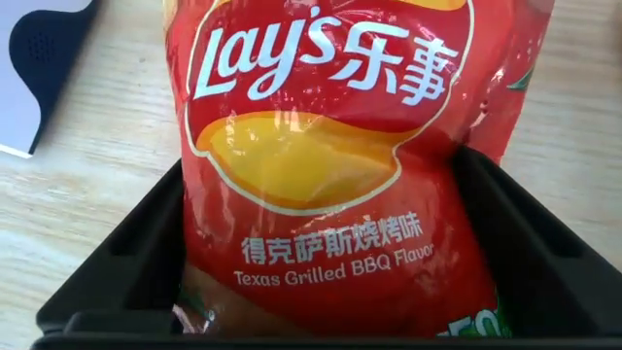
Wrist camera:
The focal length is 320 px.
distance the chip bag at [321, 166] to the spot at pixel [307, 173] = 0.4 centimeters.
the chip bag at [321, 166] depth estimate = 7.8 centimeters.
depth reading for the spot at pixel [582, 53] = 16.8 centimeters.
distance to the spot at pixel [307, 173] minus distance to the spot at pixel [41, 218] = -10.9 centimeters.
